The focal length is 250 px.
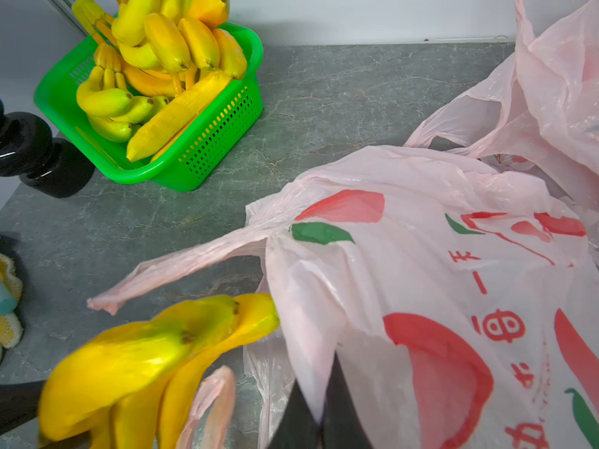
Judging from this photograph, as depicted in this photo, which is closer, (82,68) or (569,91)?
(569,91)

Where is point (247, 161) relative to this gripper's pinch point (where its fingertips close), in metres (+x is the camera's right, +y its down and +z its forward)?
(-0.087, -0.141, 0.302)

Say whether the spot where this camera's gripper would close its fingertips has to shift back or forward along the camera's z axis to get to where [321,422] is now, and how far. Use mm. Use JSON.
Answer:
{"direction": "back", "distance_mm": 26}

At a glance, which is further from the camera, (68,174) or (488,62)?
(68,174)

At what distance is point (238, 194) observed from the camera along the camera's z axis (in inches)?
14.91

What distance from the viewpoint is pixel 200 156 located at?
361 millimetres

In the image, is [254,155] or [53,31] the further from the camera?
[53,31]

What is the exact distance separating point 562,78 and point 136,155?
1.449 feet

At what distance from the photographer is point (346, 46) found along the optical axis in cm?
44.0

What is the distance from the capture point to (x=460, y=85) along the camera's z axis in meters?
0.346

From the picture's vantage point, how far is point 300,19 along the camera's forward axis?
44.9cm

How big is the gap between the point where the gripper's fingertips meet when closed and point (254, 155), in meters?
0.348

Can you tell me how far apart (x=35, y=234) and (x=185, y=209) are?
0.283 m

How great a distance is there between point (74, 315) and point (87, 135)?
237mm

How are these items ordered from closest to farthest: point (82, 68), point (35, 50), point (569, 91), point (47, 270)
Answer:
point (569, 91) < point (47, 270) < point (82, 68) < point (35, 50)

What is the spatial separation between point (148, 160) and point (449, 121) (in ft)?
1.303

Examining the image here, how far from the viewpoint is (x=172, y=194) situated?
414 millimetres

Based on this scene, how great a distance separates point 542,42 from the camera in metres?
0.178

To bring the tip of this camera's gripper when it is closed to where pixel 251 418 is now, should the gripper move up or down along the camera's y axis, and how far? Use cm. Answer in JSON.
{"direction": "down", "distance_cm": 13.7}

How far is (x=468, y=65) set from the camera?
35.6 centimetres

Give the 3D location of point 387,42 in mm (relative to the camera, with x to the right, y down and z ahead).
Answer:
(154, -295, 421)

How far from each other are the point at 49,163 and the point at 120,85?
0.539 feet

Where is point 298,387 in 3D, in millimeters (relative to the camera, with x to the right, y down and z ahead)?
(0, 48, 80)

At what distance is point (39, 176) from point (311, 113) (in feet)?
1.465

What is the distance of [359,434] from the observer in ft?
0.219

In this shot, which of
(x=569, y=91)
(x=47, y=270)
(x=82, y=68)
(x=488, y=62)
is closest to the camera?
(x=569, y=91)

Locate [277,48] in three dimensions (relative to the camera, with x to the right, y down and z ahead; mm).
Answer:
(-42, -320, 487)
